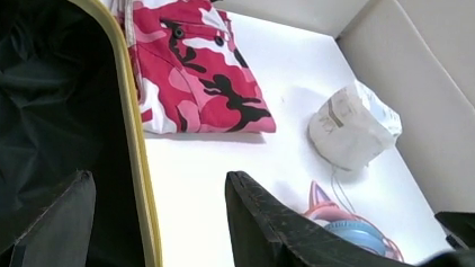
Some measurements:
### From which side should air be blown at the white printed plastic packet near column 353, row 128 to move it toward the photo's middle, right or left?
Right.

### Suppose I mirror this picture across its horizontal axis. Would the white printed plastic packet near column 353, row 128 then appear on the right or left?
Right.

